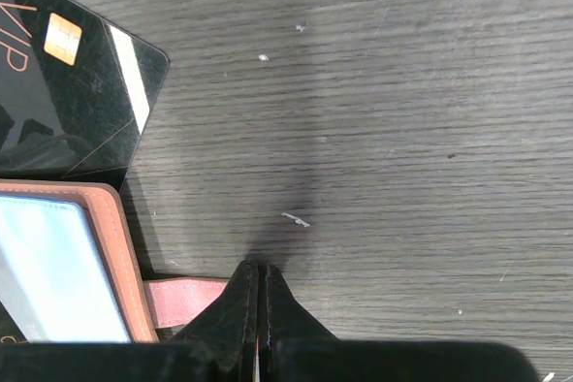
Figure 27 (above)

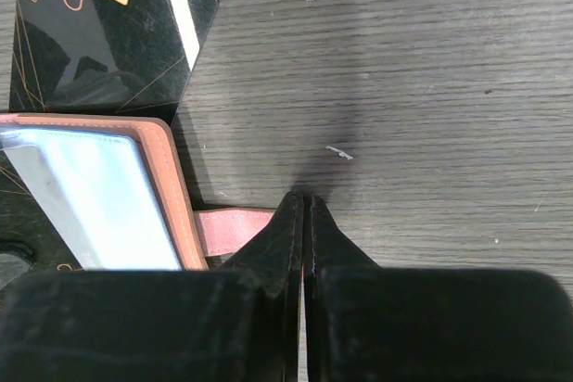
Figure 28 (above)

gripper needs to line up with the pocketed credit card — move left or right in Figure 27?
Left.
